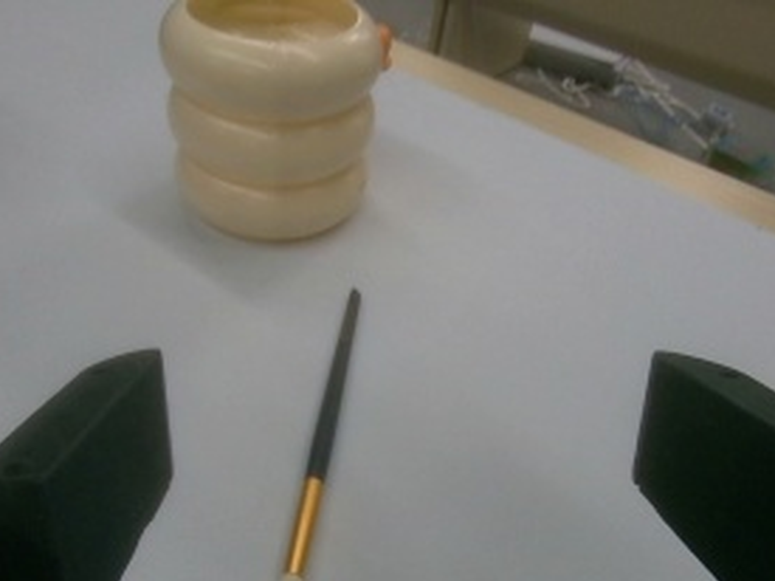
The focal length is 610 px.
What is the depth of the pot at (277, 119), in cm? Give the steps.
Actual size: about 9.7 cm
Edges: (170, 121), (373, 121)
Size in the image = 373 - 170 = 203 px
Depth = focal length * actual size / size in the image = 610 * 9.7 / 203 = 29.1 cm
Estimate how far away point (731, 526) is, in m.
0.077
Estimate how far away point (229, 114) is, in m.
0.269
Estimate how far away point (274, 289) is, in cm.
29.6
